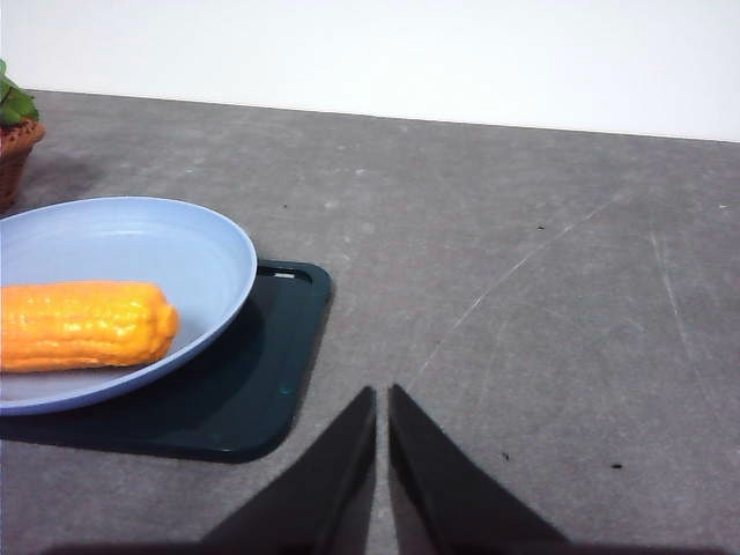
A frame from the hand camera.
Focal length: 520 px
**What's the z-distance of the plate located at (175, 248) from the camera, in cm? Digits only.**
37.1

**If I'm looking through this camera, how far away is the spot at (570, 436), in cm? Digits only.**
26.3

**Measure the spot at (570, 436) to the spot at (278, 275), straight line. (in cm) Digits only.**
21.3

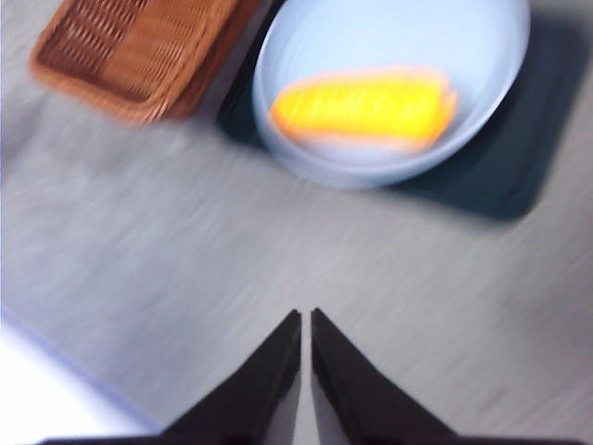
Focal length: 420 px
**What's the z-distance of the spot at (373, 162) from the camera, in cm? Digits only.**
31.4

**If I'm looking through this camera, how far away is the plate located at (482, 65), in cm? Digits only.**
30.5

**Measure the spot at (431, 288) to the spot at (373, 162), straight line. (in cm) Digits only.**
10.1

